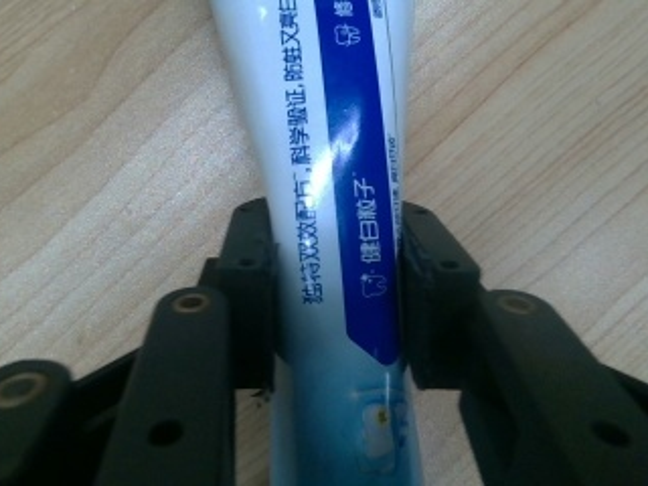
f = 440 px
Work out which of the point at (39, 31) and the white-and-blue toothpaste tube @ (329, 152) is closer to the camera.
The white-and-blue toothpaste tube @ (329, 152).

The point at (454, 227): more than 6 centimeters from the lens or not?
Yes.

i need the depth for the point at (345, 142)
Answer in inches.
3.3 inches.

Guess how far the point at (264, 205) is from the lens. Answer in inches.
4.3 inches.

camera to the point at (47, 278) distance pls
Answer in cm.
11.0 centimeters.

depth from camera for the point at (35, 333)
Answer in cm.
10.9 centimeters.

